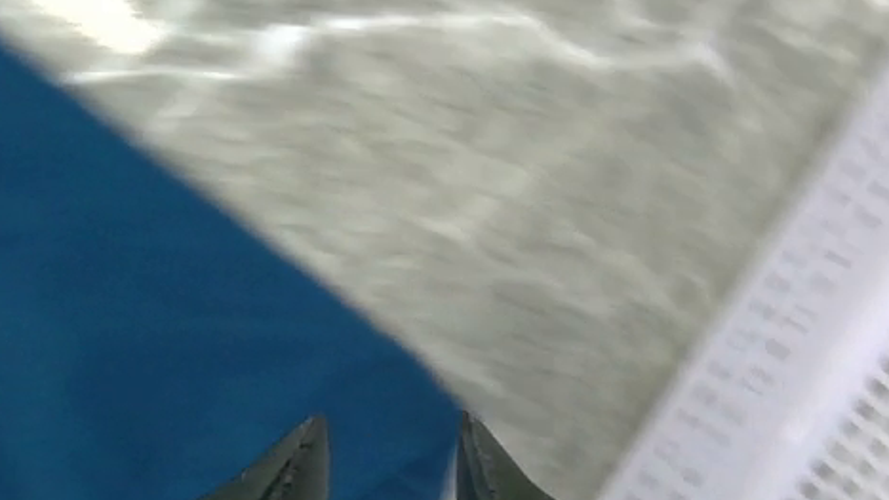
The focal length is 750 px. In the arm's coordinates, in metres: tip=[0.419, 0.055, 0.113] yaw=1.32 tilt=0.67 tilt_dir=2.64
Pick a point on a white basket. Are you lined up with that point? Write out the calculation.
White basket: pixel (834, 426)
Going straight down, the gripper lands at: (347, 342)
Offset right in the image: about 0.193 m
Offset up in the image: about -0.047 m
Image right, in the arm's axes = (cos(yaw), sin(yaw)) = (cos(1.32), sin(1.32)) = (0.248, 0.969)
Image up, in the arm's axes = (-sin(yaw), cos(yaw)) = (-0.969, 0.248)
Move = offset right * image right + offset up * image up = 0.193 * (0.248, 0.969) + (-0.047) * (-0.969, 0.248) = (0.093, 0.175) m
Target = tip + move = (0.419, 0.055) + (0.093, 0.175) = (0.512, 0.230) m
Length of the move = sqrt(0.093^2 + 0.175^2) = 0.198 m
Lined up (within 0.02 m)? 0.198 >= 0.02, so no
